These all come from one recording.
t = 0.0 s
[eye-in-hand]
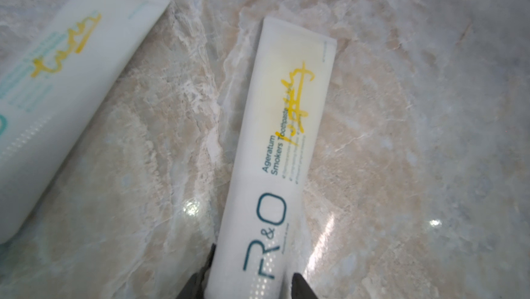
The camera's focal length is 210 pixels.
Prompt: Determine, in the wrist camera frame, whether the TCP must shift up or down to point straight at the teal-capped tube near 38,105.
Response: Up

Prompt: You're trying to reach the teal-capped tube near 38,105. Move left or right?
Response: Left

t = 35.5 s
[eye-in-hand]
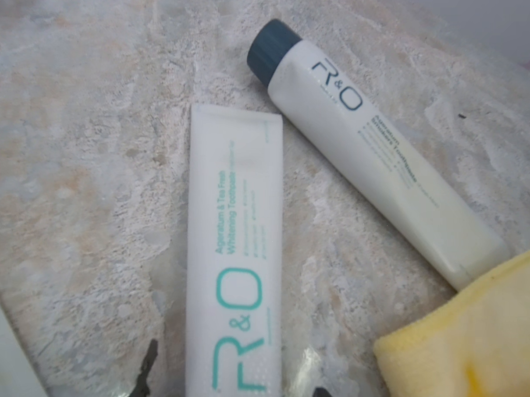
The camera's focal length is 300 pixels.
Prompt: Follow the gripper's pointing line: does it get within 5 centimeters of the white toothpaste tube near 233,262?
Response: Yes

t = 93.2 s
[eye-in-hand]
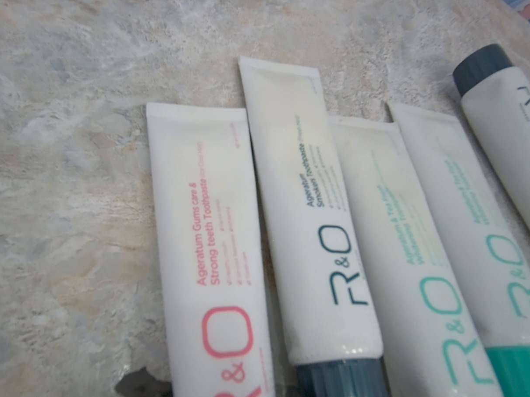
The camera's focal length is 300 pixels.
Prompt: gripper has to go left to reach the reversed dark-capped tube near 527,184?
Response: No

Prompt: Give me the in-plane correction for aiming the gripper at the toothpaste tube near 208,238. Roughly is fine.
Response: Left by 1 centimeter, then up by 4 centimeters

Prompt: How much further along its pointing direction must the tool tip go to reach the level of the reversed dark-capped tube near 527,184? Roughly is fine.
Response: Around 10 centimeters

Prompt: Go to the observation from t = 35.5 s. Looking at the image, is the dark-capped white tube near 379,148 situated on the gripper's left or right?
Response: Right

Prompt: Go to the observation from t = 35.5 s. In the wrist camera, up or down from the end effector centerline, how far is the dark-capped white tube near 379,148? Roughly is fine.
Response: Up by 6 centimeters

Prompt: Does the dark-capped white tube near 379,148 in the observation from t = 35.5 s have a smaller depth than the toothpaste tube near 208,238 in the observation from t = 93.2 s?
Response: No

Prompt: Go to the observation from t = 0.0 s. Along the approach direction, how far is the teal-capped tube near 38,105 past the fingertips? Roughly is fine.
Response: Around 2 centimeters

